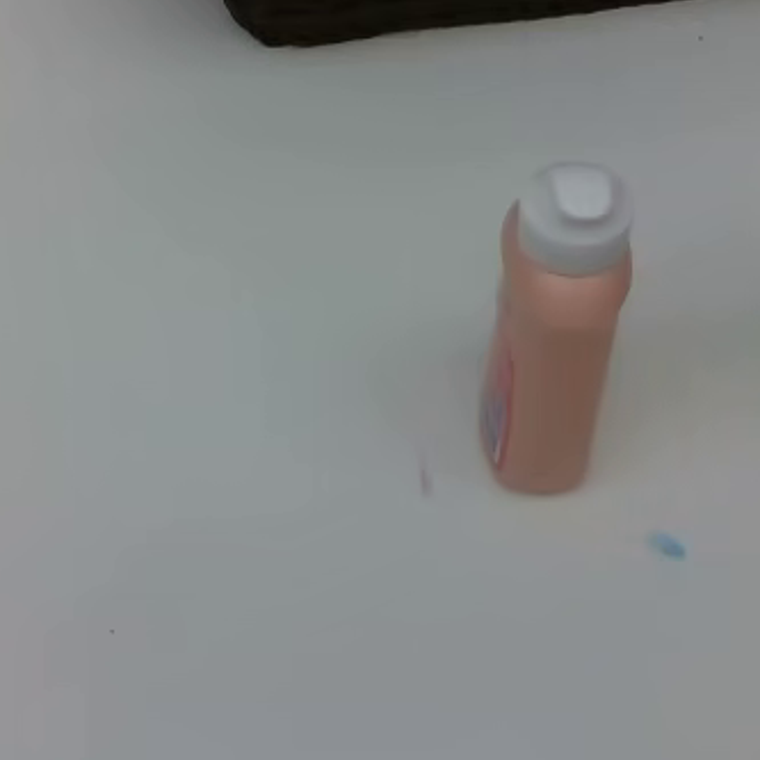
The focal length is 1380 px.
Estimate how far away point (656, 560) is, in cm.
40.5
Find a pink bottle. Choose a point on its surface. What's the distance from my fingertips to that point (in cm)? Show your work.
Where the fingertips would meet: at (342, 670), depth ≈ 12.4 cm
Pink bottle: at (569, 227), depth ≈ 34.2 cm
Forward = object depth - fingertip depth = 34.2 - 12.4 = 21.8 cm
Right of the fingertips ≈ 6.2 cm
Down from the fingertips ≈ -5.6 cm
Straight-line distance = √(forward² + right² + down²) = √(21.8² + 6.2² + (-5.6)²) = 23.3 cm
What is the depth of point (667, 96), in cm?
53.7
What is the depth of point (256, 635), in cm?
39.4
